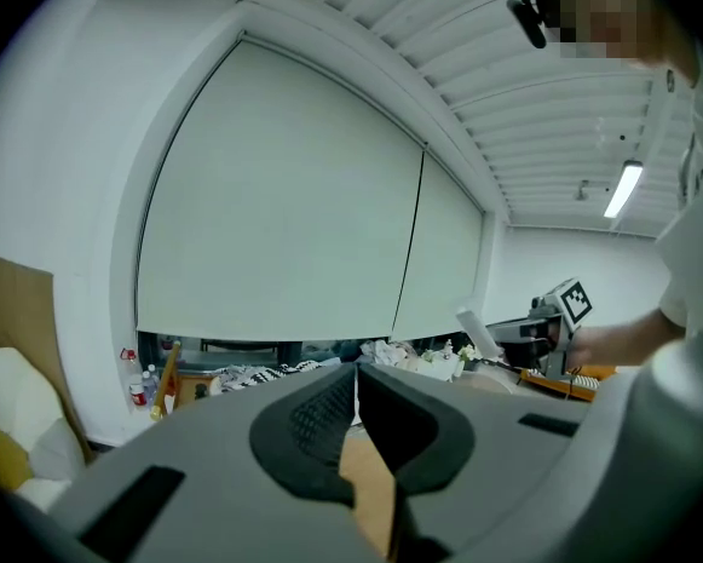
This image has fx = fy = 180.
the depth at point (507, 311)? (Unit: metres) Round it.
2.8 metres
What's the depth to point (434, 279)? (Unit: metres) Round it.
1.9 metres
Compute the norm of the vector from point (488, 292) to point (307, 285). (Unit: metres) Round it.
2.9 metres
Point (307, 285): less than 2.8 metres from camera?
yep
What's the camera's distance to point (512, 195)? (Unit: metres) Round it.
2.2 metres
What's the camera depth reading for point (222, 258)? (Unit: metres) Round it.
0.8 metres
